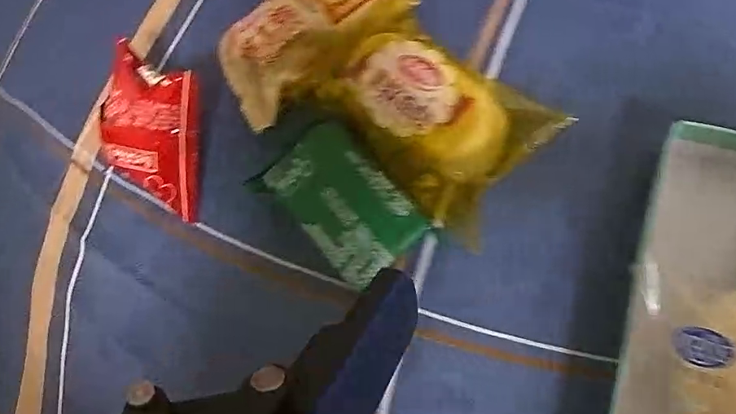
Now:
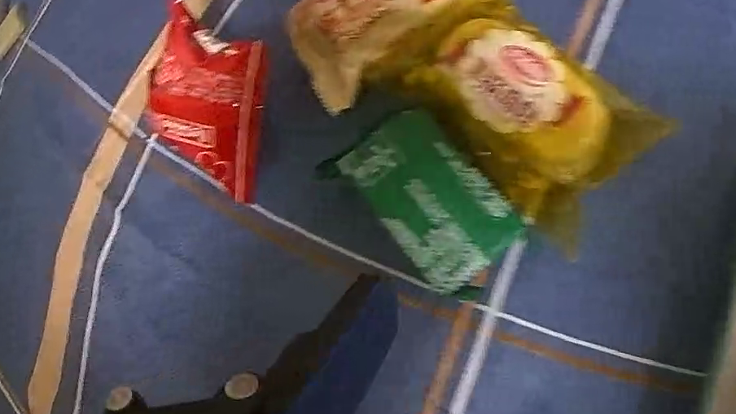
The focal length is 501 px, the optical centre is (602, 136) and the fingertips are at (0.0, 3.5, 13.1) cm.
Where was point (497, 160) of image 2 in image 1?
[399, 164]
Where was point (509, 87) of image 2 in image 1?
[405, 94]
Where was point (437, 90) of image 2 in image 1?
[344, 102]
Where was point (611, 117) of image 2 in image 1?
[505, 115]
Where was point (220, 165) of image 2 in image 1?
[165, 188]
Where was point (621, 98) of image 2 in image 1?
[520, 97]
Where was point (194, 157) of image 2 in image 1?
[143, 183]
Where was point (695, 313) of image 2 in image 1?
[604, 300]
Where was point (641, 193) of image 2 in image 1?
[542, 186]
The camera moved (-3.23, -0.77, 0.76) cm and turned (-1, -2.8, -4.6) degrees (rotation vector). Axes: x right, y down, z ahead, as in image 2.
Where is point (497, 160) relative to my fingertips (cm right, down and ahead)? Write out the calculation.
Same point in image 1: (399, 164)
Lens distortion: too large to triangulate
Depth by eye ≈ 17.8 cm
Right of the camera = (x − centre x) × depth / focal length = (497 − 602) × 17.8 / 501 = -3.7 cm
Down from the camera = (y − centre y) × depth / focal length = (160 − 136) × 17.8 / 501 = 0.9 cm
From the fingertips = (right, down, depth) − fingertips = (-3.7, 0.9, 17.8) − (0.0, 3.5, 13.1) = (-3.7, -2.6, 4.7) cm
Between the fingers? no
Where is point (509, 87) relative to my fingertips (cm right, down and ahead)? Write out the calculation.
Same point in image 1: (405, 94)
Lens distortion: too large to triangulate
Depth by eye ≈ 17.9 cm
Right of the camera = (x − centre x) × depth / focal length = (509 − 602) × 17.9 / 501 = -3.3 cm
Down from the camera = (y − centre y) × depth / focal length = (87 − 136) × 17.9 / 501 = -1.8 cm
From the fingertips = (right, down, depth) − fingertips = (-3.3, -1.8, 17.9) − (0.0, 3.5, 13.1) = (-3.3, -5.3, 4.8) cm
Between the fingers? no
